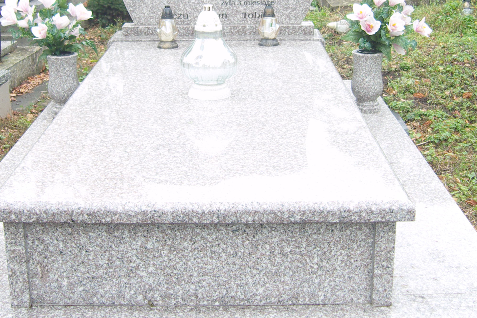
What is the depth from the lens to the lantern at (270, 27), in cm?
378.1
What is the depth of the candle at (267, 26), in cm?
378.1
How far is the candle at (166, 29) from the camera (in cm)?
380.0
